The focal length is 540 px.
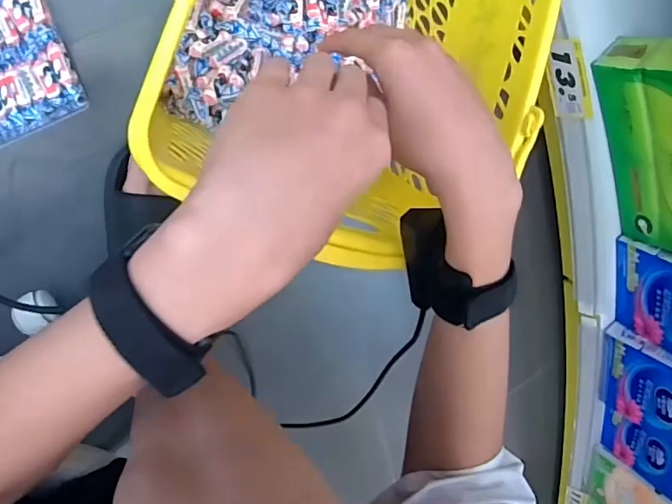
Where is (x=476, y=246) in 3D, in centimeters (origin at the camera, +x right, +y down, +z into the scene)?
(8.5, -0.2, 31.6)

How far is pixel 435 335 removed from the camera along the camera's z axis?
0.365 m

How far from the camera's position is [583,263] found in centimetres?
72.1

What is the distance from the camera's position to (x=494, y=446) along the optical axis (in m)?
0.375

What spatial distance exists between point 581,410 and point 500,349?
0.680 meters

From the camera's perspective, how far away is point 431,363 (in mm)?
373

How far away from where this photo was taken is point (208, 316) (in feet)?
0.698

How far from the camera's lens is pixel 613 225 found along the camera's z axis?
2.289 ft

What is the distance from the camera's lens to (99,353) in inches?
7.90

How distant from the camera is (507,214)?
12.53 inches

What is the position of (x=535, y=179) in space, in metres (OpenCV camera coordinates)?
(0.319, -0.103, 0.796)

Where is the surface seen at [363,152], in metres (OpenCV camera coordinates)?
(0.014, -0.047, 0.255)

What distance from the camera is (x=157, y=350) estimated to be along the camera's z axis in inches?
8.05

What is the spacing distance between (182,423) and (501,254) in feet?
0.704
